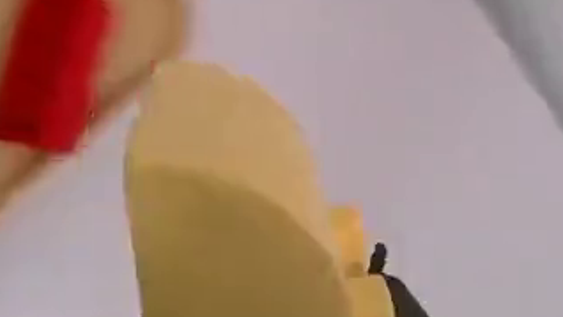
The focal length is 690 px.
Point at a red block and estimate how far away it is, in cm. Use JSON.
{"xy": [41, 105], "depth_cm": 25.8}
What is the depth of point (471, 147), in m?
0.41
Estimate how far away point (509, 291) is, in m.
0.40
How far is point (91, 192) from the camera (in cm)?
29.1
